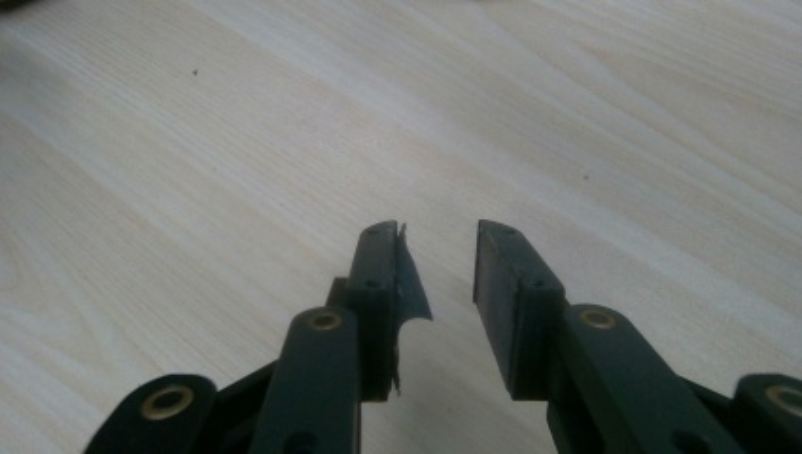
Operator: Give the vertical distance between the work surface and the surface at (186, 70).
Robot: 0.0 cm
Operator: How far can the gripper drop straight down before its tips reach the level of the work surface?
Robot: 3.1 cm
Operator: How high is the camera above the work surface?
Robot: 14.2 cm
